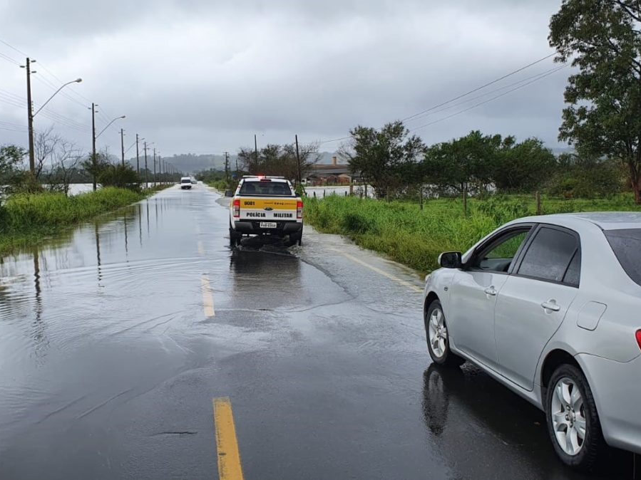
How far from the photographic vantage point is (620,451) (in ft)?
12.3

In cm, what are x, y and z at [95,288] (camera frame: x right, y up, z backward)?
(-353, -77, -1093)

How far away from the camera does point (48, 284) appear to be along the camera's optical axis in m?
11.6

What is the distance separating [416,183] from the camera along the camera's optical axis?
1745 inches

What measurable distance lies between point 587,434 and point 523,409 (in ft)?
4.29

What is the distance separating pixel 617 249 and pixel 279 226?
14.0 m

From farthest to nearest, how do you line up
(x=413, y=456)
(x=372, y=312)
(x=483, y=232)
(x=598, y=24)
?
(x=598, y=24)
(x=483, y=232)
(x=372, y=312)
(x=413, y=456)

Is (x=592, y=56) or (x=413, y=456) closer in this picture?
(x=413, y=456)

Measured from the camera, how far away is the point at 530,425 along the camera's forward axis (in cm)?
471

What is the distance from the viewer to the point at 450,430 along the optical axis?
4.63 meters

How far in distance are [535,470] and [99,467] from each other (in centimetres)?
258

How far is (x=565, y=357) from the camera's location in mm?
4027

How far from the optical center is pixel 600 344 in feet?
11.8

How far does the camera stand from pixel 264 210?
1756 centimetres

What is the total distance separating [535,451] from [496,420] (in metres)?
0.58

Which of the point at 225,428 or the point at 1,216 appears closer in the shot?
the point at 225,428

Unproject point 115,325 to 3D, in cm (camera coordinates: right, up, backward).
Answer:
(-239, -99, -811)

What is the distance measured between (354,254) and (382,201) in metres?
18.5

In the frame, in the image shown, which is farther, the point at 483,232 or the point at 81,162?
the point at 81,162

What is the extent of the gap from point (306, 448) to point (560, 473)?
5.07ft

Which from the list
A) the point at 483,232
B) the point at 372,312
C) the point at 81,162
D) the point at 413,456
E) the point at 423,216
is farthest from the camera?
the point at 81,162

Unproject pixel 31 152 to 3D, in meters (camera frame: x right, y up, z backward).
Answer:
(-13.94, 4.25, -33.83)

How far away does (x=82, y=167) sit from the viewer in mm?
57520
